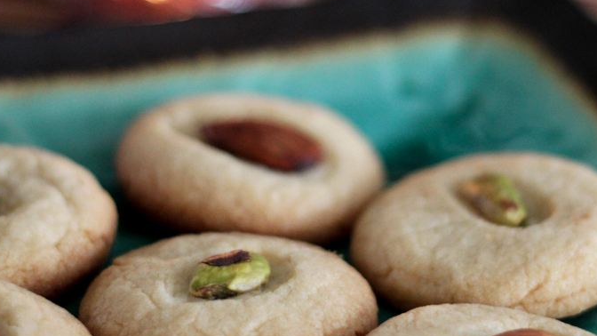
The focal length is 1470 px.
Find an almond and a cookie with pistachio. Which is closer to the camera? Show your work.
Almond: at (264, 144), depth ≈ 30.5 cm
Cookie with pistachio: at (229, 309), depth ≈ 25.7 cm
Comparison: 25.7 < 30.5
Closer: cookie with pistachio
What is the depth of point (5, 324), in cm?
25.0
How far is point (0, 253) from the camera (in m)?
0.270
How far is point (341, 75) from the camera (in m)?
0.353
